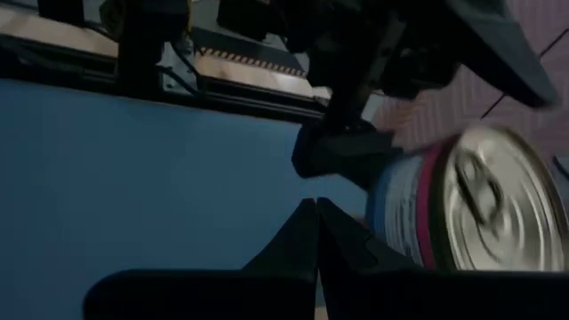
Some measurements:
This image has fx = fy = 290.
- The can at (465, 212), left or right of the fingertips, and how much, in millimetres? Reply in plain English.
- The lateral offset of the can at (465, 212) from the gripper fingertips is 66 mm to the right.
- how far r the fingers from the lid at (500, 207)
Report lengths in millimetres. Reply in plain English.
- Distance from the claw tips to the lid at (500, 207) is estimated at 92 mm.
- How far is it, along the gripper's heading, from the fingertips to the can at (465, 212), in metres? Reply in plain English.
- For the fingertips to be even with the can at (465, 212), the arm must advance 0.012 m.
